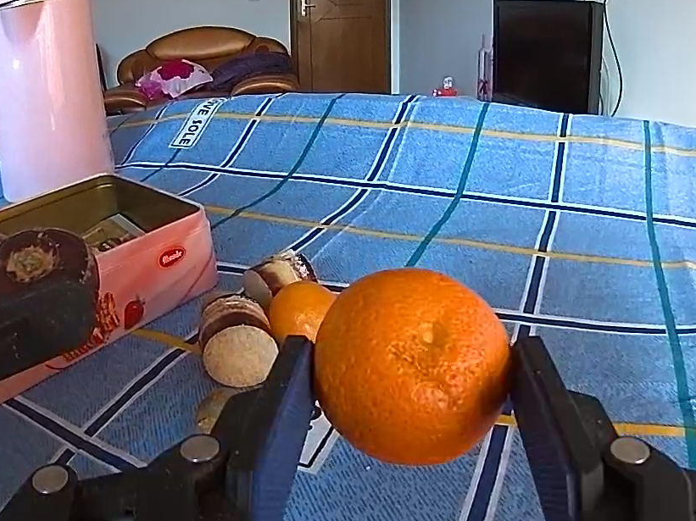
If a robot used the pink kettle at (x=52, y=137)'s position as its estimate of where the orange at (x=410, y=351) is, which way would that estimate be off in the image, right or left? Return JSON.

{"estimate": "left"}

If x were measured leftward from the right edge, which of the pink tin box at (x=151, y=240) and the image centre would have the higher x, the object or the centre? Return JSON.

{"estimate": "the object"}

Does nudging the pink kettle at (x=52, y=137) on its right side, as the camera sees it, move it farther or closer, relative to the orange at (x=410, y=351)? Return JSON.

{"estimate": "farther"}

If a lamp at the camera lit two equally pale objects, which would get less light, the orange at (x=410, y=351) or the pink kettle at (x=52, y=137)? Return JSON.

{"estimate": "the pink kettle"}

